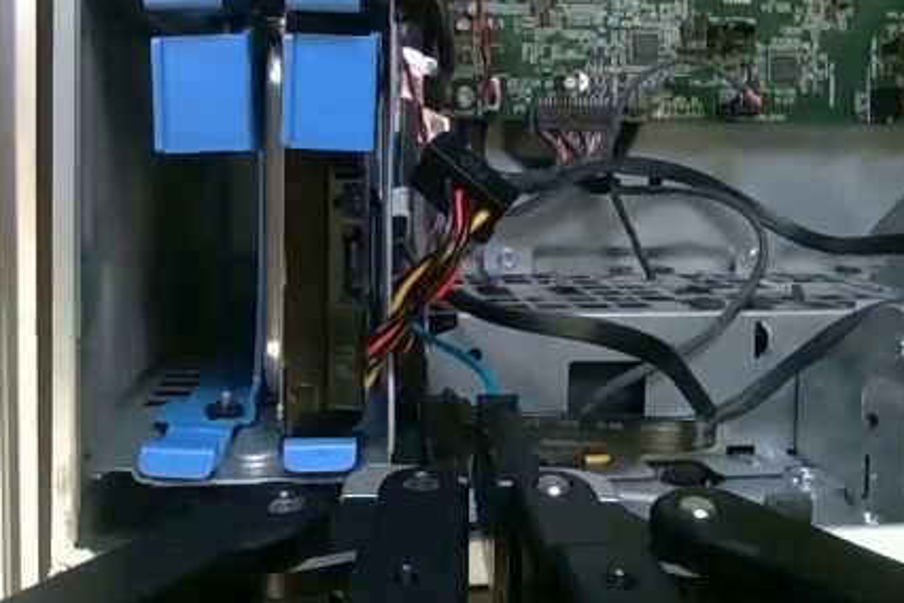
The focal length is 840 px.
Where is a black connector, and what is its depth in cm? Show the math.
Location: (453, 166)
Edges: (423, 154), (502, 215)
Apparent span = sqrt((502 - 423)^2 + (215 - 154)^2) = 100 px
Real span: about 2.3 cm
Distance = focal length * real span / apparent span = 840 * 2.3 / 100 = 19.3 cm
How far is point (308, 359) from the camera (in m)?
0.195
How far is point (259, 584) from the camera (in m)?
0.096
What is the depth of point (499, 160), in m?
0.340
